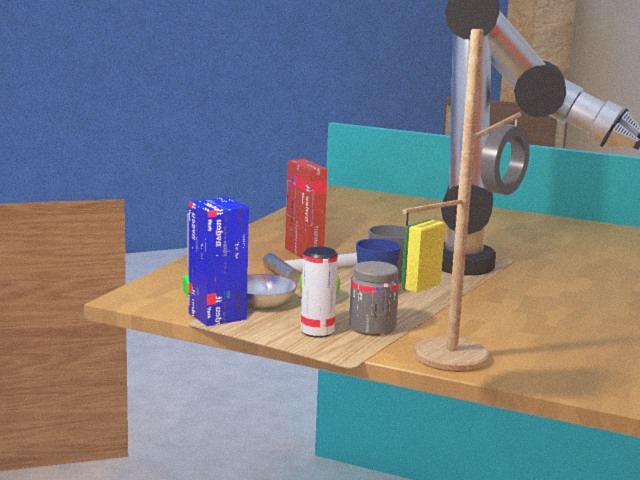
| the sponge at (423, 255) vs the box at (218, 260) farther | box |
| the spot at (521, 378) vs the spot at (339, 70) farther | spot at (339, 70) |
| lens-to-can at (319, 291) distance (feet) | 5.2 |
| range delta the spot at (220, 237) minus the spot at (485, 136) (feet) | -1.0 |
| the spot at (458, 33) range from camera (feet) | 6.0 |
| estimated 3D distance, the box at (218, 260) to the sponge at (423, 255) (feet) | 1.2 |
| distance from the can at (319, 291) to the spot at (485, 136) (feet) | 1.7 |
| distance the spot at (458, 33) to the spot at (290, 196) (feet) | 1.5 |
